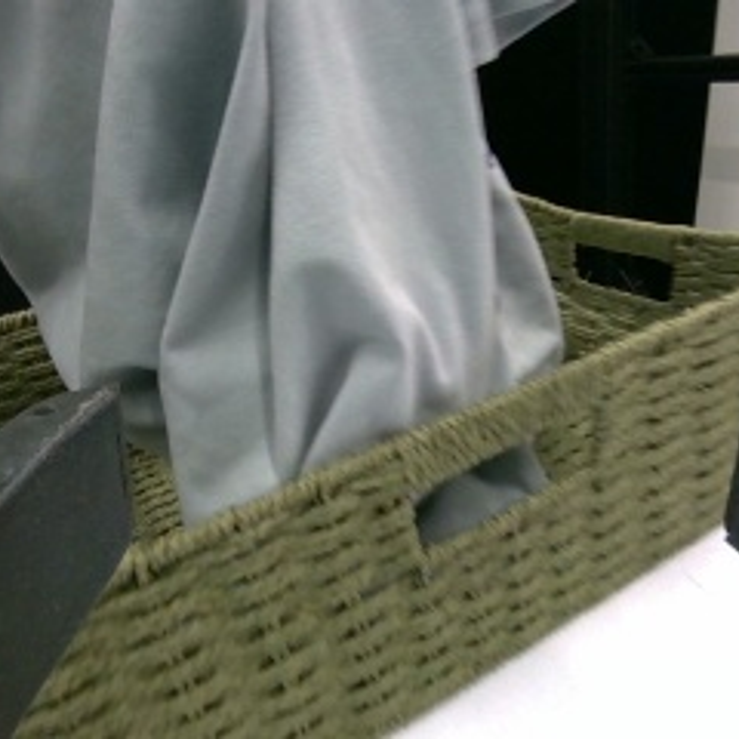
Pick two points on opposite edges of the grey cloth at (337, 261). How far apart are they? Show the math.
Actual span ≈ 19.8 cm
Edges: (4, 261), (540, 261)
Span in pixels = 540 - 4 = 536 px
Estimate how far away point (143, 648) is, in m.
0.18
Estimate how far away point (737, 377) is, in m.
0.28
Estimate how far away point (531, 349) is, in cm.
26.6
